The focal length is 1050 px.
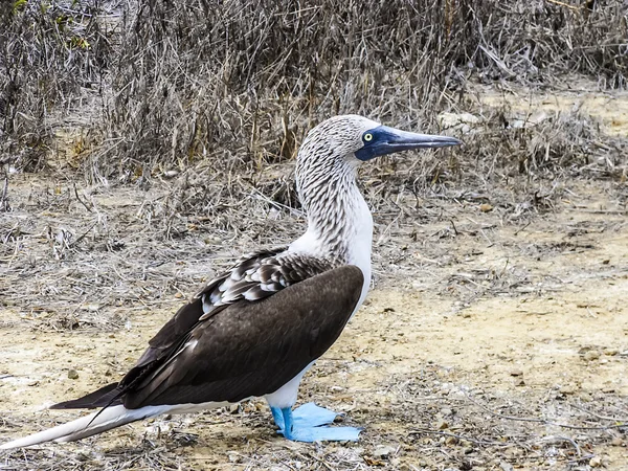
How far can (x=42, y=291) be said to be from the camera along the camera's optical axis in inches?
209

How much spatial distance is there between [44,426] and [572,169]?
14.1ft

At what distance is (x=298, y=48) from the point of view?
7680mm

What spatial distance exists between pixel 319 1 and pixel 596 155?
91.9 inches

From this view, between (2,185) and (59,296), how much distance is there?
1.67 m

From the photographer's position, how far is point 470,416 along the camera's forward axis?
416 cm

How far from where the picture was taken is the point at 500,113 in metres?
7.39

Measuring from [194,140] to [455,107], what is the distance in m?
1.98

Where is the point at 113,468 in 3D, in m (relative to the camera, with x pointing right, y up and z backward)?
(-0.71, -0.83, -3.72)

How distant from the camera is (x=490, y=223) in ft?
20.8

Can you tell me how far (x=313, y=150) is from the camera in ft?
14.2

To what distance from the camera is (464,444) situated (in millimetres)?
3938

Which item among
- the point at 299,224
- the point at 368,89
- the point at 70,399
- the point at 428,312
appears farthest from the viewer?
the point at 368,89

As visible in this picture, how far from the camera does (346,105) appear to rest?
23.6 feet

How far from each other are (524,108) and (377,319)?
3.70 meters

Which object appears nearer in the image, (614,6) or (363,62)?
(363,62)

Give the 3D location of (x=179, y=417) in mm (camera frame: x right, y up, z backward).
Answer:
(-540, -729, -4211)

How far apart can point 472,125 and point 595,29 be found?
2.33m

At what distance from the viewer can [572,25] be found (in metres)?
9.12

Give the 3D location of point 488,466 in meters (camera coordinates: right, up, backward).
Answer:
(0.63, -0.83, -3.79)

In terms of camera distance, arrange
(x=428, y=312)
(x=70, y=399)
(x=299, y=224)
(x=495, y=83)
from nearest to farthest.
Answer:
(x=70, y=399), (x=428, y=312), (x=299, y=224), (x=495, y=83)

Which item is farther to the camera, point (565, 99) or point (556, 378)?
point (565, 99)
